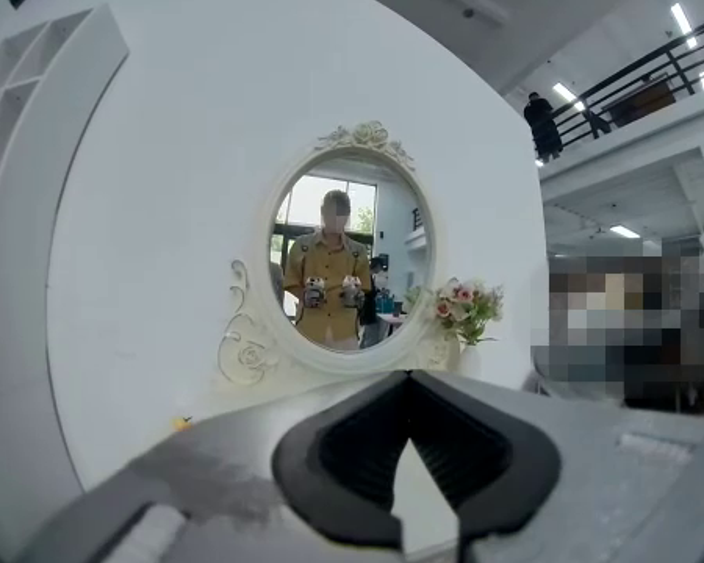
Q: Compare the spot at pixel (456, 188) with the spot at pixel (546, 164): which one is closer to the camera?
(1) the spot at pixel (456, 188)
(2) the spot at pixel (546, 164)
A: 1
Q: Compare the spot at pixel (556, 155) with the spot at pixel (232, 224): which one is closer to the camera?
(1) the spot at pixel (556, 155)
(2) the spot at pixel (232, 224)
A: 2
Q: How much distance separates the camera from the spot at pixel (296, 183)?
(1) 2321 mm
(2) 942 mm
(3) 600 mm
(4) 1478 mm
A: 3
